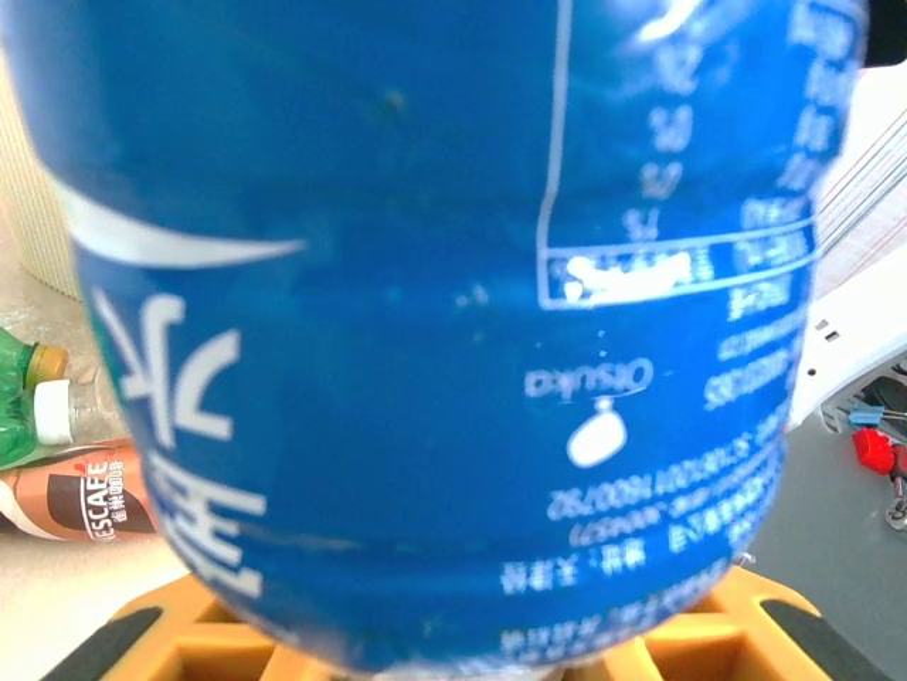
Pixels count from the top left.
the brown Nescafe bottle at (78, 504) offset left or right of the jaws = 7.9 in left
forward fingertip travel left to the green bottle at (20, 405) = 8.0 in
left or right from the fingertips to the green bottle at (20, 405) = Left
